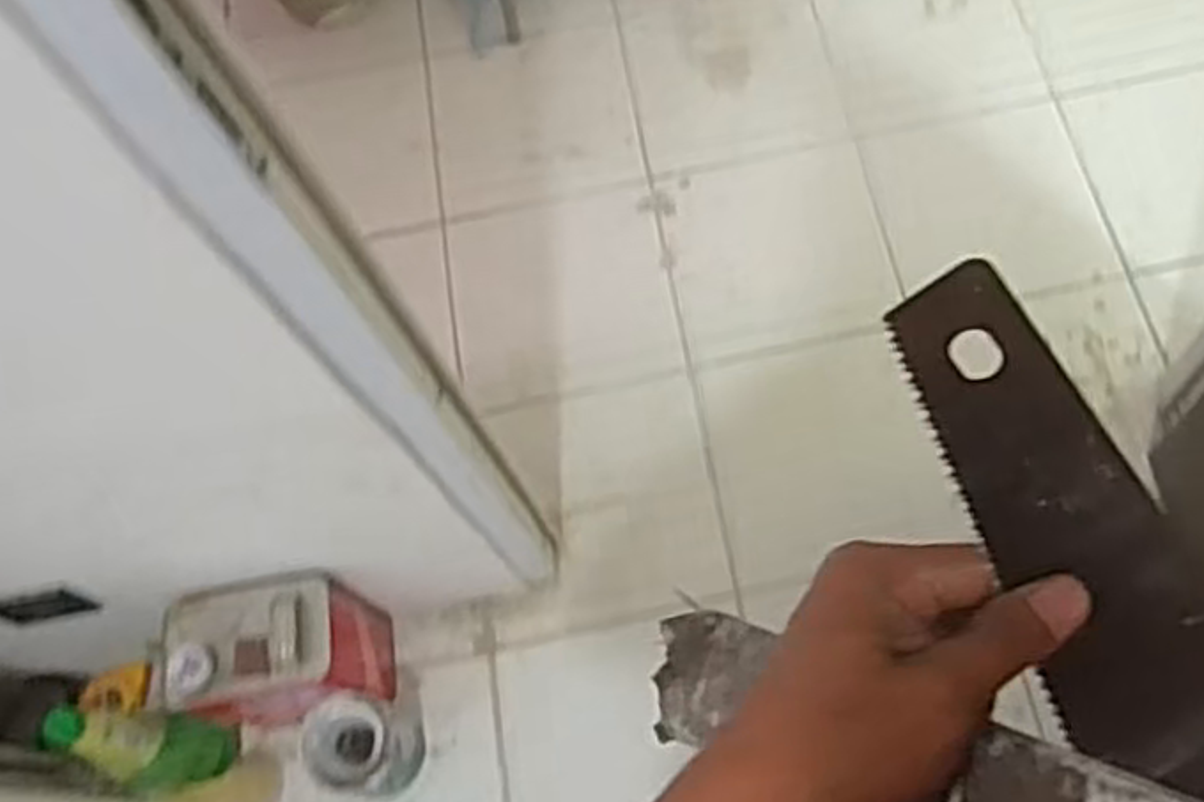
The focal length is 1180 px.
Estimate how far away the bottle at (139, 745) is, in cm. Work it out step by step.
Endpoints: (38, 741), (239, 760)
Actual size ≈ 21.3 cm
Size in the image = sqrt((239 - 38)^2 + (760 - 741)^2) = 202 px
Depth = focal length * actual size / size in the image = 1180 * 21.3 / 202 = 124.4 cm
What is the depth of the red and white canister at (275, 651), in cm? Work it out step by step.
Endpoints: (150, 677), (393, 628)
Actual size ≈ 27.8 cm
Size in the image = sqrt((393 - 150)^2 + (677 - 628)^2) = 248 px
Depth = focal length * actual size / size in the image = 1180 * 27.8 / 248 = 132.3 cm
